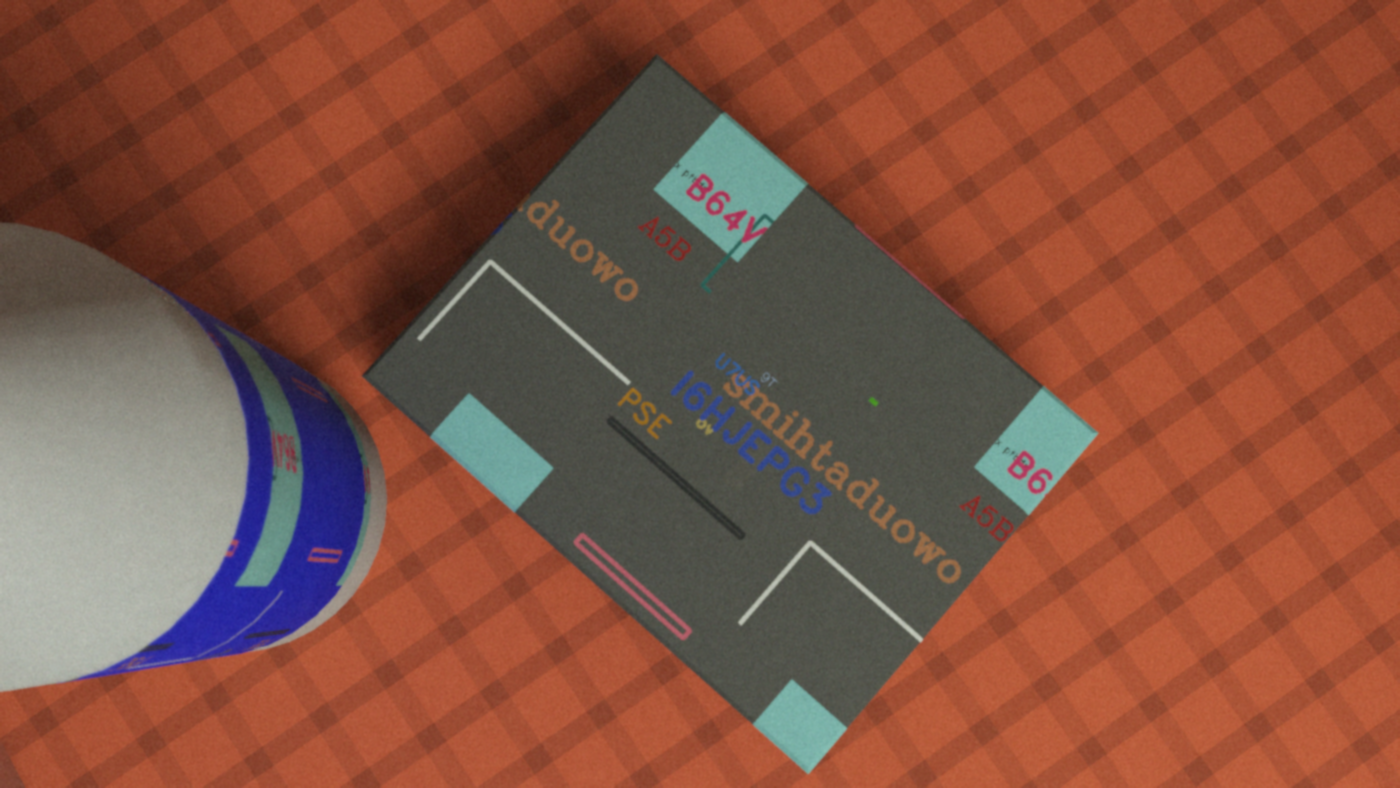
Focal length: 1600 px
The camera is separated from the box seen at (731, 410) by 25 cm.
Looking through the camera, the point at (649, 350) is about 25 cm away.
The vector from the box seen at (731, 410) to the point at (911, 496) has a length of 3 cm.
Of the point at (814, 529) and the point at (163, 563), the lower depth value goes to the point at (163, 563).
From the viewpoint of this photo, the point at (352, 207) is 28 cm away.
